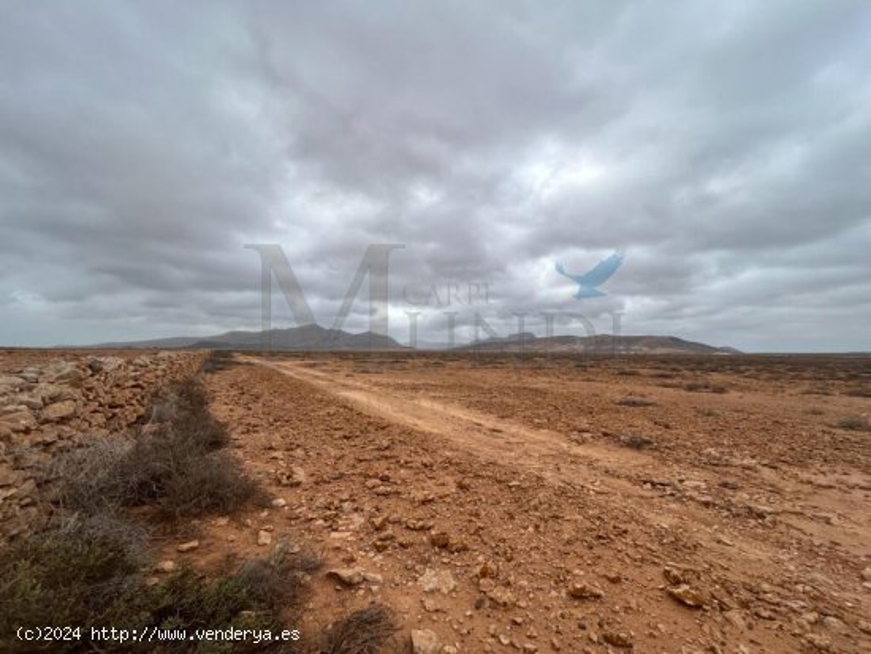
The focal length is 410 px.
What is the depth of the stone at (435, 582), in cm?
349.2
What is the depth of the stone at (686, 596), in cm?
329.1
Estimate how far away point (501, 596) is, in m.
3.30
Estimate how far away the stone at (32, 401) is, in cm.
486.3
